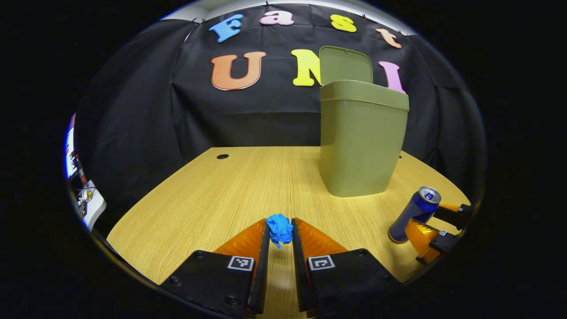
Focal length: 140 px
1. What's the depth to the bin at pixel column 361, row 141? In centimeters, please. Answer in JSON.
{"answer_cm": 22.7}
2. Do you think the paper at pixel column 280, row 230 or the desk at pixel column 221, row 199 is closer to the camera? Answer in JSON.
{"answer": "paper"}
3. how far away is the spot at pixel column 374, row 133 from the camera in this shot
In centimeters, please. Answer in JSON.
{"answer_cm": 21.6}
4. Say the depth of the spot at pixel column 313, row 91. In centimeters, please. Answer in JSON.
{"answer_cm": 61.1}
